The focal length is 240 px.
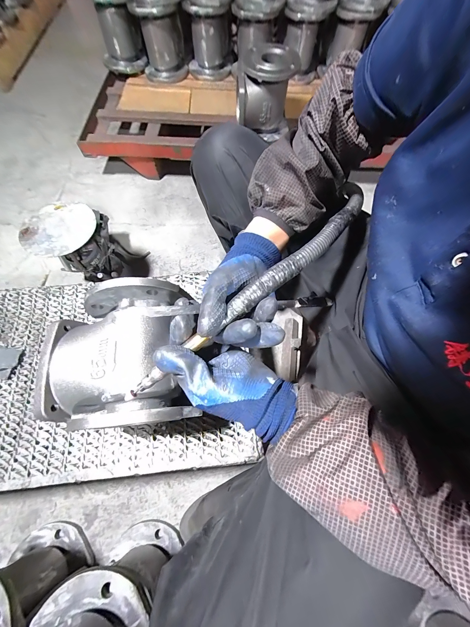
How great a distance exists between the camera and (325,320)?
357mm

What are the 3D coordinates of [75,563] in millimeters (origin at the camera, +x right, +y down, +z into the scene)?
(-315, 494, 473)

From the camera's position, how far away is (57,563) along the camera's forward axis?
46.1cm

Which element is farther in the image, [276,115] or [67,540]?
[276,115]

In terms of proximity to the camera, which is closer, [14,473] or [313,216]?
[313,216]

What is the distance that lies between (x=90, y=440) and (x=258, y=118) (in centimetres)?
101.0

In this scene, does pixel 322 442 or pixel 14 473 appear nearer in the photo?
pixel 322 442

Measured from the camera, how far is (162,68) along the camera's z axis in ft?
3.087

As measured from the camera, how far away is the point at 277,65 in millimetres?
695

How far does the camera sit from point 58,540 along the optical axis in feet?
1.668

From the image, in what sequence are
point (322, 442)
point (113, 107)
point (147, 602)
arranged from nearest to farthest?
point (322, 442) < point (147, 602) < point (113, 107)

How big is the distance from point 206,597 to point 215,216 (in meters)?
0.453

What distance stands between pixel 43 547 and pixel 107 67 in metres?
1.551

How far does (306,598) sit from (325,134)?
428mm

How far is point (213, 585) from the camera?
194 mm

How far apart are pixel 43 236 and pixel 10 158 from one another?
681 millimetres

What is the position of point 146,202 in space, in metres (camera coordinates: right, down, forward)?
(-0.336, -0.424, 0.910)

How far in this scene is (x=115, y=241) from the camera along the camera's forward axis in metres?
0.830

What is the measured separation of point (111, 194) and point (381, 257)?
0.998m

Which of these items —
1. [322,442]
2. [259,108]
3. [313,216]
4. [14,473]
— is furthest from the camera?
[259,108]

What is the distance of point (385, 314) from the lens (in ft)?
0.706

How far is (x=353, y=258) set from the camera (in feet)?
1.148

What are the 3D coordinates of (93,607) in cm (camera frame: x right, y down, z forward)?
(-19.4, 40.3, 32.8)
